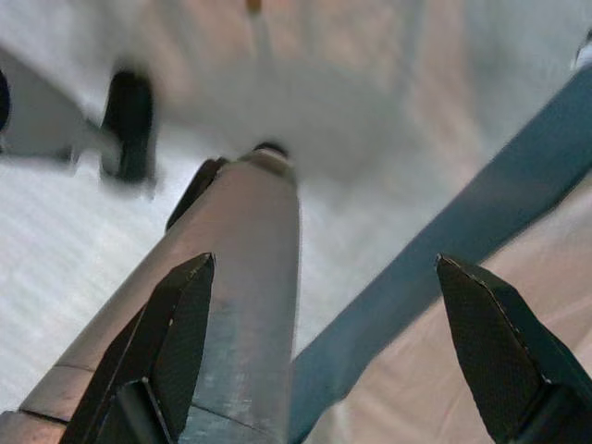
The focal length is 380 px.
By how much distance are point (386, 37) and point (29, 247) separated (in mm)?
690

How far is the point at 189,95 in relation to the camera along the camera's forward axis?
0.562 m

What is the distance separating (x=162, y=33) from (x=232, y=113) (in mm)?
146

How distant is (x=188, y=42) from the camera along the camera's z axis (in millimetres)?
538

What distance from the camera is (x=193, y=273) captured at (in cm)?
9.7

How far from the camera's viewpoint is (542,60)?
541 mm

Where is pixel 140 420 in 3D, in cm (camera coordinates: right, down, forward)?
(-2.9, 3.8, 6.9)

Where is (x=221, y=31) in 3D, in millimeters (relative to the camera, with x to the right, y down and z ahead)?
(-106, -265, 532)

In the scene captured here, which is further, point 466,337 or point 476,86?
point 476,86

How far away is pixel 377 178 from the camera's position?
0.595 meters

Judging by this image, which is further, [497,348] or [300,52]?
[300,52]

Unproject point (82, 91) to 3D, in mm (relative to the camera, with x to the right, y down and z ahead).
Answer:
(-324, -192, 566)

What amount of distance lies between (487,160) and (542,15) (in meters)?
0.206

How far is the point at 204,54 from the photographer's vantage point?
0.543m

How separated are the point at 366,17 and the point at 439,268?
506 millimetres

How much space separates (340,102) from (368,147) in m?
0.081

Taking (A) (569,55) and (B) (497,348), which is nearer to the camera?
(B) (497,348)

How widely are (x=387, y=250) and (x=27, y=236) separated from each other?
2.048ft

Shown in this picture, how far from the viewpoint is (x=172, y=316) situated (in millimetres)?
79

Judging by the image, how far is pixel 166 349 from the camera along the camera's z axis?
2.93 inches

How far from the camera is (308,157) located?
23.28 inches
